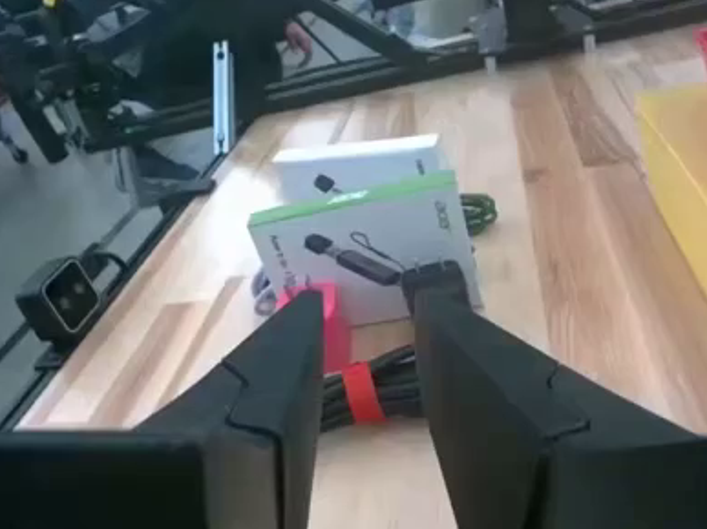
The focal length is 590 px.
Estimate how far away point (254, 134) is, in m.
0.74
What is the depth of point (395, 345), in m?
0.34
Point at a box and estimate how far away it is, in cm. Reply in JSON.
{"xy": [342, 239], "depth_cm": 32.5}
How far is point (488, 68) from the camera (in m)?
0.69
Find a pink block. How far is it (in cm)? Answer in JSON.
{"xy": [338, 342], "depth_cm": 32.1}
